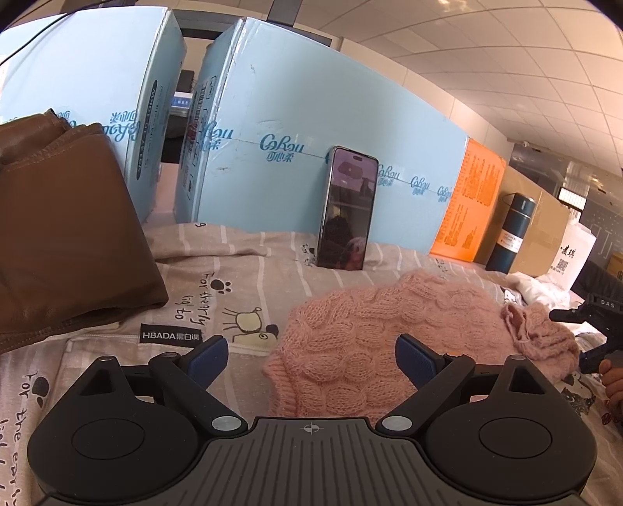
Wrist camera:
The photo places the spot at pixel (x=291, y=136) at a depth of 30.3 cm.
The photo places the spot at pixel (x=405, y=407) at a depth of 6.6 cm.
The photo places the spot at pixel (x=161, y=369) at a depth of 8.1 cm.
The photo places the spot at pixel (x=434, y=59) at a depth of 294.2 cm.
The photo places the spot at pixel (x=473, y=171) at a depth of 56.9 cm.
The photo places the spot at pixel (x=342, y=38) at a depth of 320.0 cm.
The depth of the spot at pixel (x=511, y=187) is 61.0 cm.
